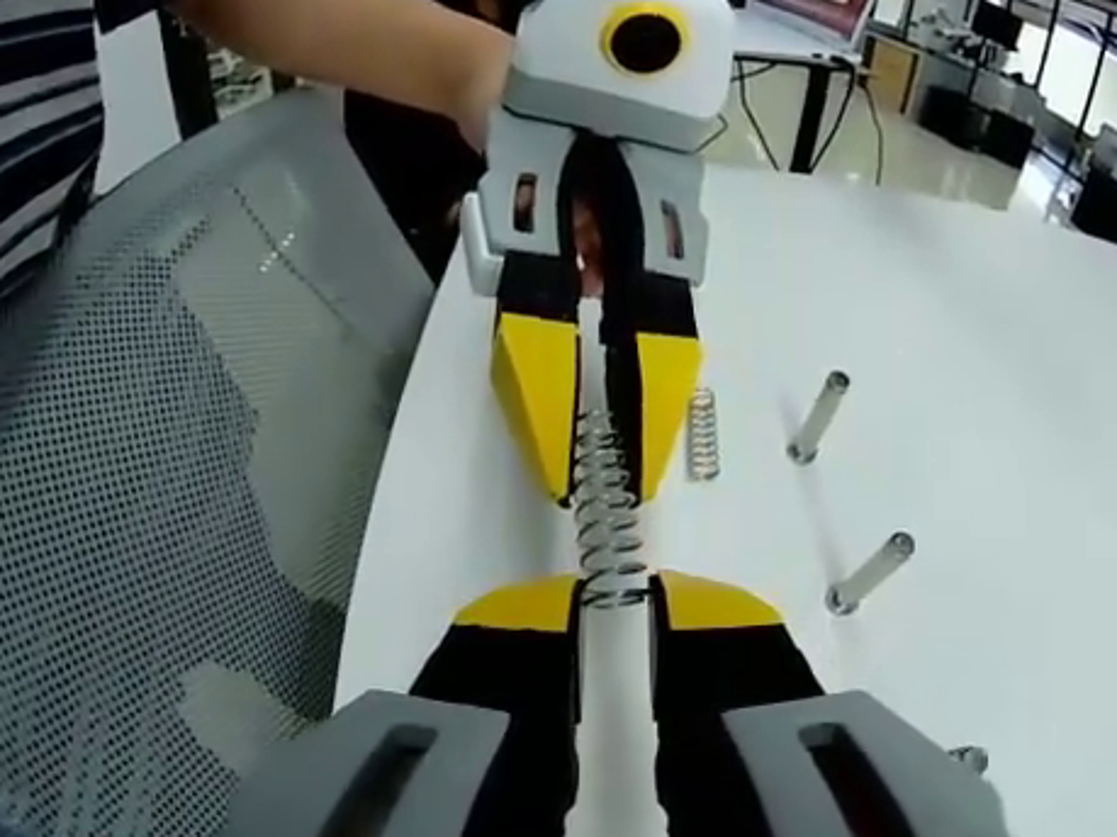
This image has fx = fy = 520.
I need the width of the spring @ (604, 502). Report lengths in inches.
0.6 in

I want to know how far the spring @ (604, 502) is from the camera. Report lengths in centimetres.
13.1 cm

